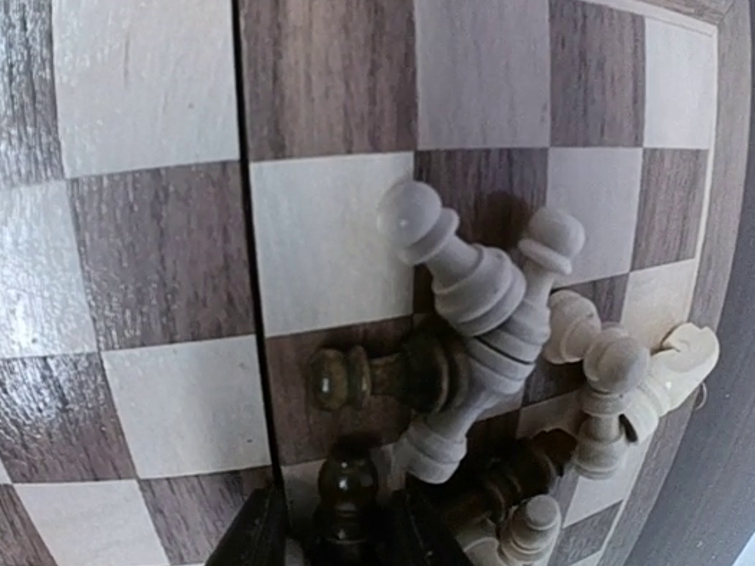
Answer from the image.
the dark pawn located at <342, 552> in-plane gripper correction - Right 0.1 cm, down 0.6 cm
